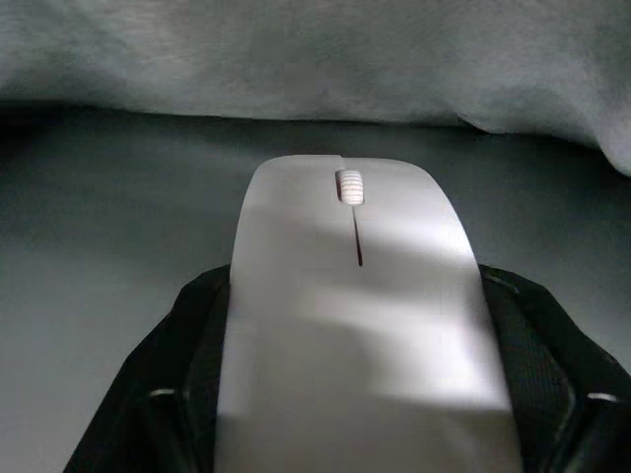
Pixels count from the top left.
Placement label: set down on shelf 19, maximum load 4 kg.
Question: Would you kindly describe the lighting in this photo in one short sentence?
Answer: The lighting is dim and uneven, with bright patches and soft shadows across the central object.

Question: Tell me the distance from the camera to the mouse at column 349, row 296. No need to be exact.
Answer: 8 cm

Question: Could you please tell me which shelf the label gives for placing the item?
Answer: Shelf 19

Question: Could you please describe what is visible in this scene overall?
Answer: A white computer mouse with a scroll wheel is in the centre, between the black fingers of a gripper. It is over a plain dark grey surface, with rumpled grey fabric along the top of the view.

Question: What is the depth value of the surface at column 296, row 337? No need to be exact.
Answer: 8 cm

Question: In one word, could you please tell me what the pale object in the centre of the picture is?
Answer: Mouse

